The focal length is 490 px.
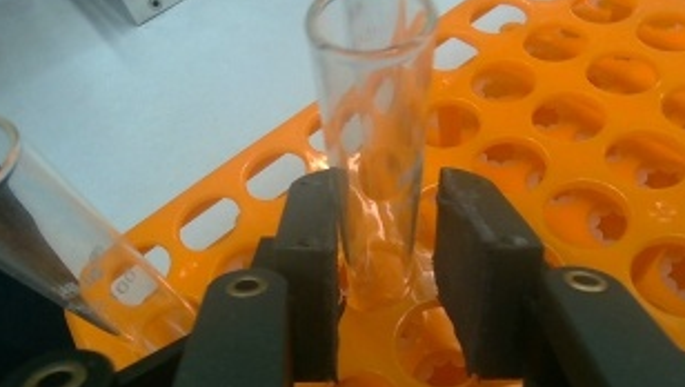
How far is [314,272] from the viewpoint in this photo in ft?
0.247

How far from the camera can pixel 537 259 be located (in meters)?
0.073

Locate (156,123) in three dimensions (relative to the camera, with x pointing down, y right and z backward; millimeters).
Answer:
(-35, -93, -247)

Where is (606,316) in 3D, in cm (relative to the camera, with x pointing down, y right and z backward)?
(1.6, 3.5, -6.3)

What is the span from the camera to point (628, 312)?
6.4 cm

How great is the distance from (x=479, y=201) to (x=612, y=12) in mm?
108

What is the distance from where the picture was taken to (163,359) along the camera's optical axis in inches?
2.76

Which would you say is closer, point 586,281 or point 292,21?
point 586,281

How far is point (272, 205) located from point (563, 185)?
0.074 meters

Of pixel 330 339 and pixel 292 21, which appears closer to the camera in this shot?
pixel 330 339

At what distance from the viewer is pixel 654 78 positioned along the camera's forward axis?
0.429ft

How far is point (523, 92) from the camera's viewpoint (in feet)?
0.458

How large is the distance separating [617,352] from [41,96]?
1.047ft

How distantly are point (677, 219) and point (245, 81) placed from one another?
203 mm

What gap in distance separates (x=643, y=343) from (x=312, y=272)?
4.6 centimetres

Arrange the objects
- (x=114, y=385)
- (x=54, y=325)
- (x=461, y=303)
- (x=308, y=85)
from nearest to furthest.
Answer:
(x=114, y=385), (x=461, y=303), (x=308, y=85), (x=54, y=325)

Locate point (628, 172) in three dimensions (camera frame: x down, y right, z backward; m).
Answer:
(-0.005, 0.070, -0.117)

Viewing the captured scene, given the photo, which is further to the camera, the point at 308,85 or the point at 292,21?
the point at 292,21

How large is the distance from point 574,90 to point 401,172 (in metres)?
0.081

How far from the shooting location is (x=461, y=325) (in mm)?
83

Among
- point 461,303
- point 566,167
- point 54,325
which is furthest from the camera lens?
point 54,325

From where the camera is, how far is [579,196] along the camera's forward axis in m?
0.114

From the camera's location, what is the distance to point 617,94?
0.420ft
